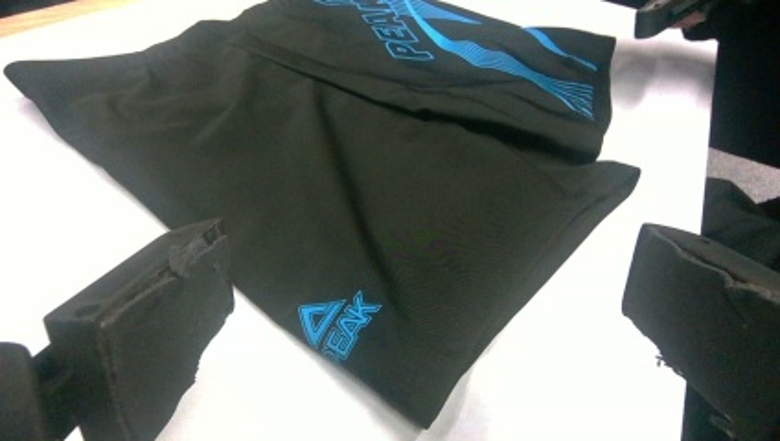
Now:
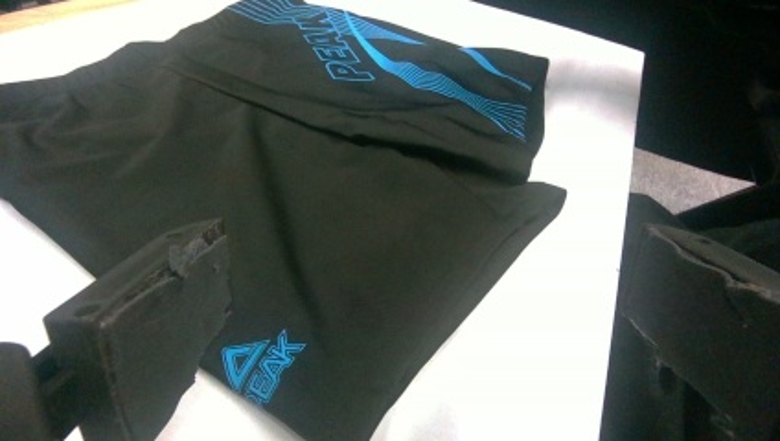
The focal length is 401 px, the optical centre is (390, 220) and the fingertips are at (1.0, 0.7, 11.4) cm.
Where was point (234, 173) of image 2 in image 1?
[303, 144]
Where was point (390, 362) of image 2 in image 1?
[465, 328]
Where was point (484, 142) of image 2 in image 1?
[551, 119]
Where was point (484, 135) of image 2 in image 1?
[551, 112]
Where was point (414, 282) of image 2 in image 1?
[485, 253]
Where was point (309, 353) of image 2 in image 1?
[385, 314]
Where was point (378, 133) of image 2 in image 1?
[442, 108]
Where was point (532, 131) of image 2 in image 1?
[600, 110]
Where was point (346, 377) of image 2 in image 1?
[422, 339]
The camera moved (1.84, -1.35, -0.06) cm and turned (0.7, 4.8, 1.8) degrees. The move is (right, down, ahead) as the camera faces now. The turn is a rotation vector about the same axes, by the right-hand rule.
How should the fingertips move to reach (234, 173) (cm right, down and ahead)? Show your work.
Match in image 1: (303, 144)
Lens distortion: small
Without the rotation = (303, 144) rotated by (-0.7, -4.8, -1.8) degrees = (265, 151)
Disparity in x = 265 - 234 = 31 px
Pixels from centre = 265 - 390 = -125 px
Depth = (focal length × move right - pixels from centre × move ahead) / disparity = (401 × 1.84 - (-125) × (-0.06)) / 31 = (737.84 - 7.5) / 31 = 730.34 / 31 = 23.6 cm
Right of the camera = (x - centre x) × depth / focal length = (234 - 390) × 23.6 / 401 = -9.2 cm
Down from the camera = (y - centre y) × depth / focal length = (173 - 220) × 23.6 / 401 = -2.8 cm
Offset = (right, down, depth) - fingertips = (-9.2, -2.8, 23.6) - (1.0, 0.7, 11.4) = (-10.2, -3.5, 12.2) cm
Is that point where the fingertips would close? no
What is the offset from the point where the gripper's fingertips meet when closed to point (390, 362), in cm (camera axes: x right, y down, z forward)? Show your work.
Match in image 1: (465, 328)
Lens distortion: small
Without the rotation = (465, 328) rotated by (-0.7, -4.8, -1.8) degrees = (434, 330)
Disparity in x = 434 - 390 = 44 px
Pixels from centre = 434 - 390 = 44 px
Depth = (focal length × move right - pixels from centre × move ahead) / disparity = (401 × 1.84 - 44 × (-0.06)) / 44 = (737.84 - (-2.64)) / 44 = 740.48 / 44 = 16.8 cm
Right of the camera = (x - centre x) × depth / focal length = (390 - 390) × 16.8 / 401 = 0.0 cm
Down from the camera = (y - centre y) × depth / focal length = (362 - 220) × 16.8 / 401 = 5.9 cm
Offset = (right, down, depth) - fingertips = (0.0, 5.9, 16.8) - (1.0, 0.7, 11.4) = (-1.0, 5.2, 5.4) cm
Is that point where the fingertips would close? no
